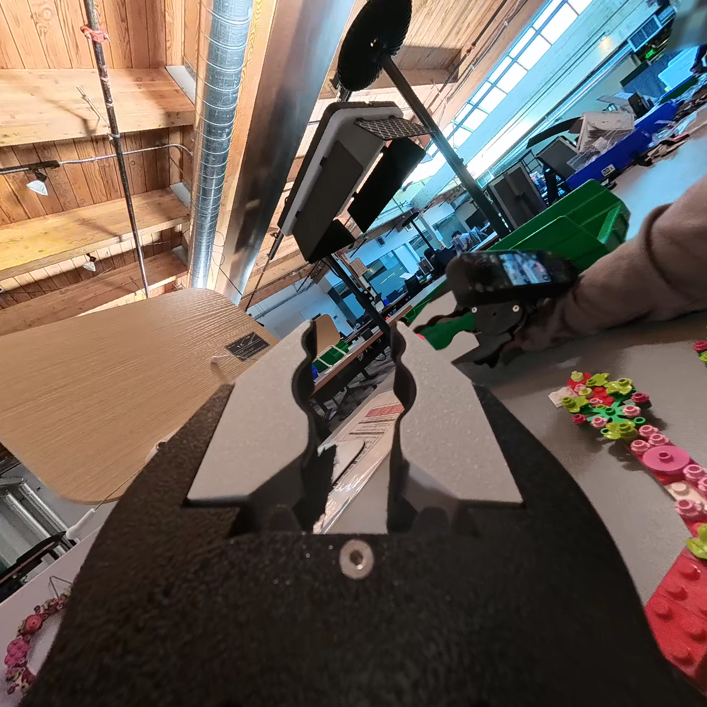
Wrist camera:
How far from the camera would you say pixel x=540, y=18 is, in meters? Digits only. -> 4.835
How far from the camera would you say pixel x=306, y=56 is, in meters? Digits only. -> 1.998
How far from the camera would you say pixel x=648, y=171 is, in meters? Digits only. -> 0.917
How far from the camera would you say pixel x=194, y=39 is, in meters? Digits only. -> 2.284
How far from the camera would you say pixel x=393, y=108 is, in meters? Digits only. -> 0.543
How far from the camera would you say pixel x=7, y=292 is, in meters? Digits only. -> 3.171
